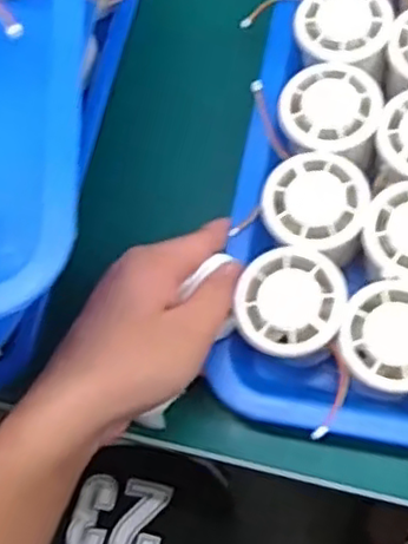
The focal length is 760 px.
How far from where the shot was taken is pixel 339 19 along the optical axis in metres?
0.439

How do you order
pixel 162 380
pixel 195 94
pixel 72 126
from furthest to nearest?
pixel 195 94 > pixel 162 380 > pixel 72 126

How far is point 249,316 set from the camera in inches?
15.59

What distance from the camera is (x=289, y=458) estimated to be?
435mm

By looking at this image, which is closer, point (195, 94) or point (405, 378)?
point (405, 378)

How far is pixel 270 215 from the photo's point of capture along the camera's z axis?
411 mm

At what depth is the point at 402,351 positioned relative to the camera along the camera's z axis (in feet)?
1.247

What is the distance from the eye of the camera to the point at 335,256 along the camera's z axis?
398 millimetres

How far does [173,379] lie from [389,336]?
0.111m

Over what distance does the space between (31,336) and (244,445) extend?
136 millimetres

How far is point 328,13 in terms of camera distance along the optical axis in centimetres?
44.1

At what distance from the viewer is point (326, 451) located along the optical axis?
43.4 centimetres

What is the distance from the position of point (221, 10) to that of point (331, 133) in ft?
0.512

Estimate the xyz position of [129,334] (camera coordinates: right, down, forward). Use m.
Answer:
(-0.035, 0.029, 0.366)

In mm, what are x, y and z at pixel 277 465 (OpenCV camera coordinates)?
(43, 109, 435)

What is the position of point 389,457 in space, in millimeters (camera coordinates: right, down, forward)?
(105, 104, 427)

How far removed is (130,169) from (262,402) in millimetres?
164

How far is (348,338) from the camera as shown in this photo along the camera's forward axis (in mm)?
384

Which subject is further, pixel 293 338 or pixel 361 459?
pixel 361 459

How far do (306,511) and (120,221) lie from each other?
805mm

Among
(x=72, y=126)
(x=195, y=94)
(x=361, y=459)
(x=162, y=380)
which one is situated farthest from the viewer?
(x=195, y=94)
